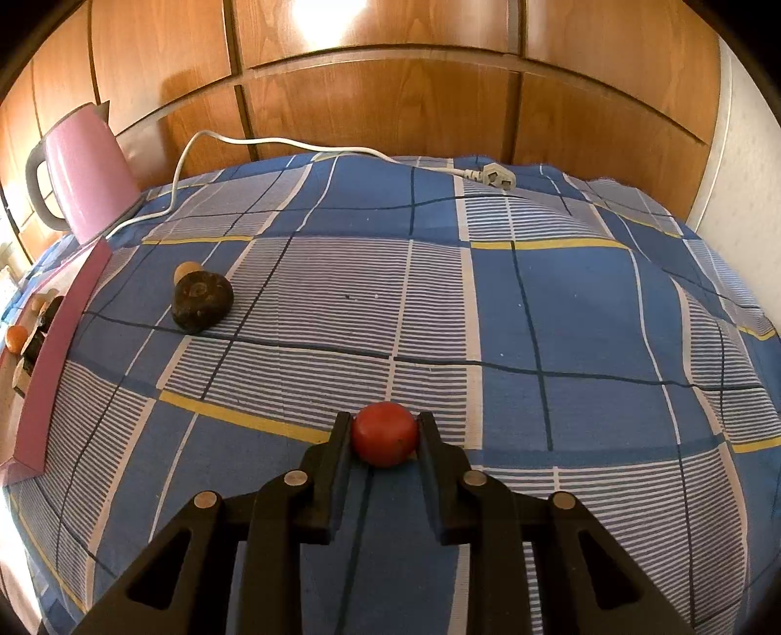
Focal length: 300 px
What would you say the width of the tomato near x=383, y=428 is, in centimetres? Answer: Close to 2.5 centimetres.
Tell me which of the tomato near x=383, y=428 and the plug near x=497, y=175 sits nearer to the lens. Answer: The tomato, by the look of it.
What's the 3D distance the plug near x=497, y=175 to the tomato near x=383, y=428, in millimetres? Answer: About 267 millimetres apart.
